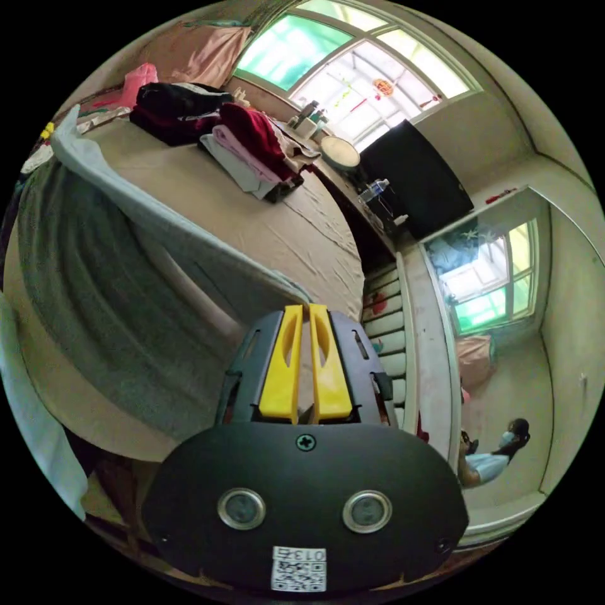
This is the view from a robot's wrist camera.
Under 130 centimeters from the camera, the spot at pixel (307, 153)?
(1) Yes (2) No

(1)

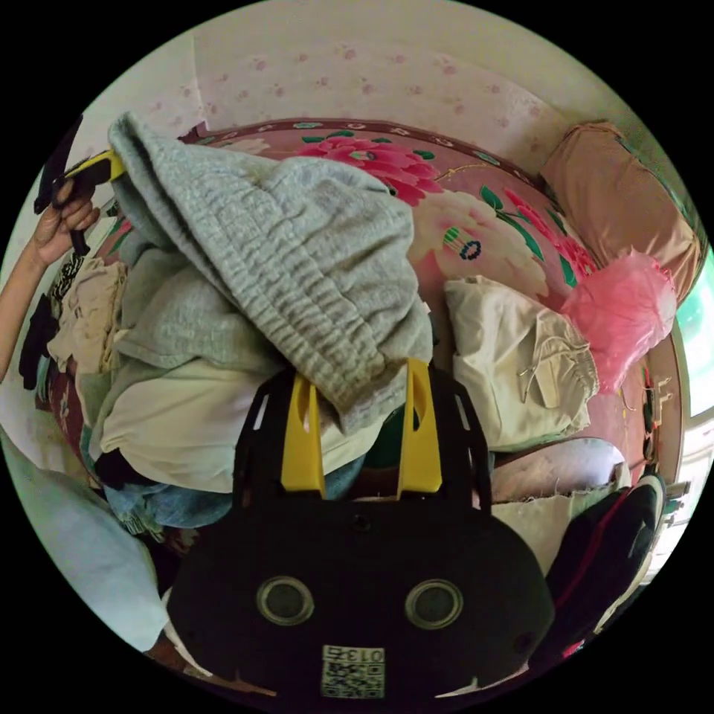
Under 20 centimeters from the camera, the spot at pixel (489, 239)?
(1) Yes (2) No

(2)

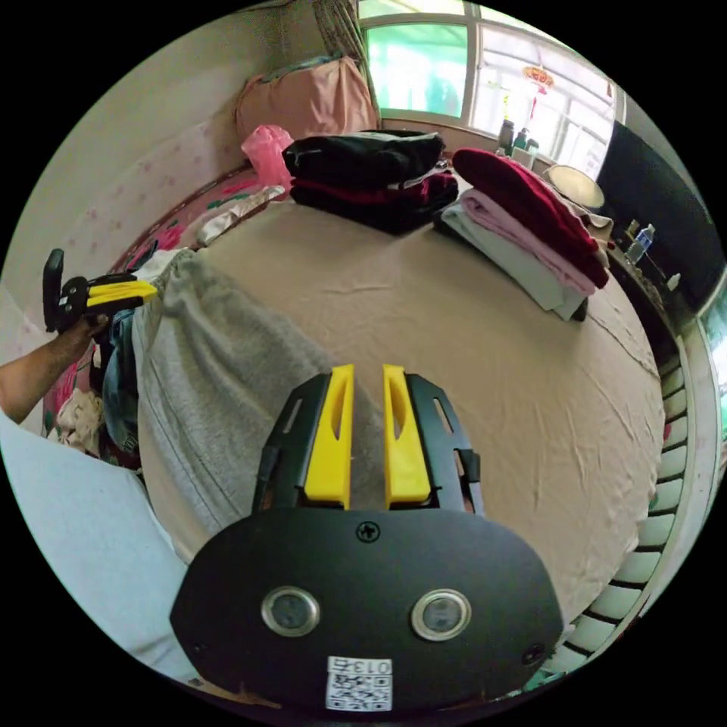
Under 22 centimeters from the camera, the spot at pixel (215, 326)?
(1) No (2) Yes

(1)

